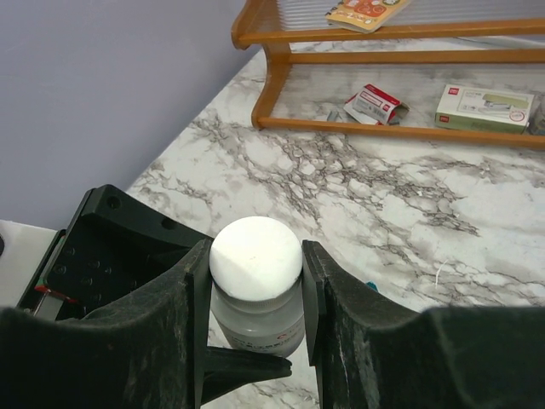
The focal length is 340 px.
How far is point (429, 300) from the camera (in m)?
0.39
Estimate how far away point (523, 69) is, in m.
0.51
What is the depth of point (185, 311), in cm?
9.7
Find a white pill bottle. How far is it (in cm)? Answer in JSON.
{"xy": [256, 253], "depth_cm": 13.8}
